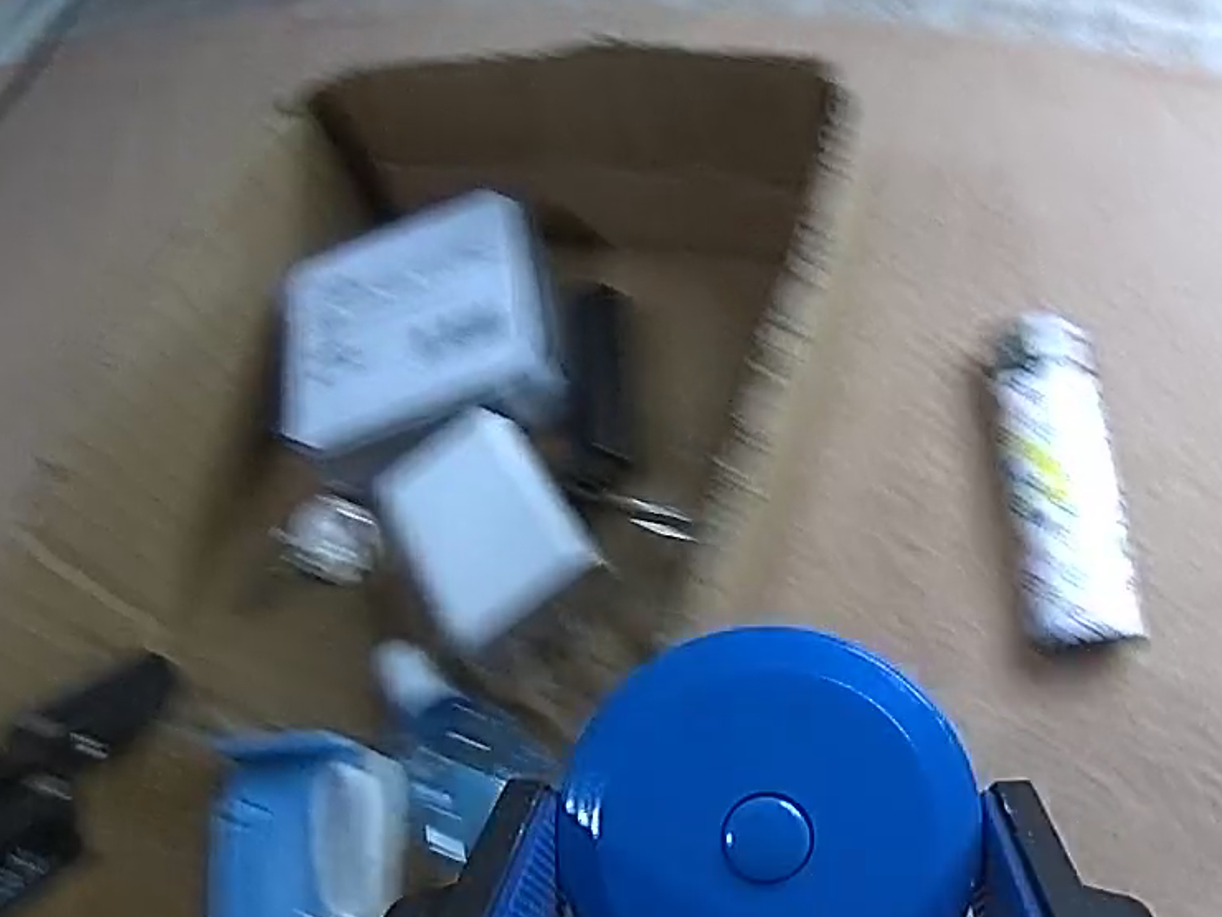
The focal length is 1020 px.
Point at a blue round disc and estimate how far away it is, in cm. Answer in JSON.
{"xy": [763, 815], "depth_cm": 10.8}
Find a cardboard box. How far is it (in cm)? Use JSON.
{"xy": [691, 182], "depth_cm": 24.9}
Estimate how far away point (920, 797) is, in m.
0.11
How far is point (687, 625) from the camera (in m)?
0.15
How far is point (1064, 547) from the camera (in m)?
0.21
